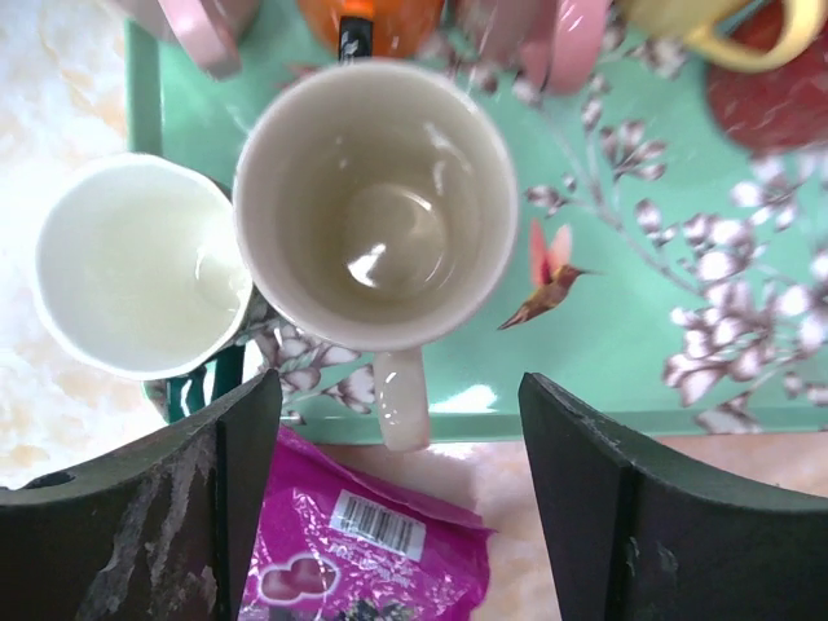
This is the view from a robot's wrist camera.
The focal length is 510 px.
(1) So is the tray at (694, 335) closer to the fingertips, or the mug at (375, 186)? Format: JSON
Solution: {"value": "mug"}
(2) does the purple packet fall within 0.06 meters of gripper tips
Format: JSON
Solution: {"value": false}
